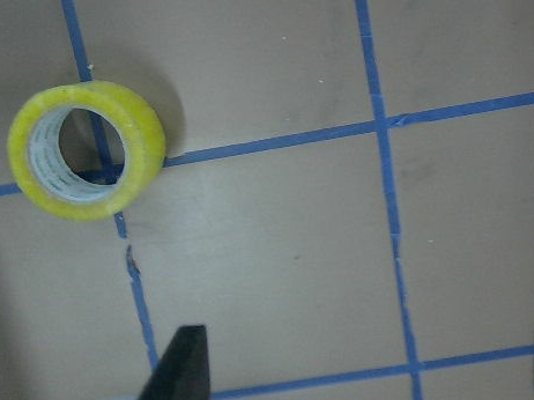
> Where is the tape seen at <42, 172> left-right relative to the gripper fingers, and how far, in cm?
24.9 centimeters to the left
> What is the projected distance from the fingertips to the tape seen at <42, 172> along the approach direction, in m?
0.284 meters
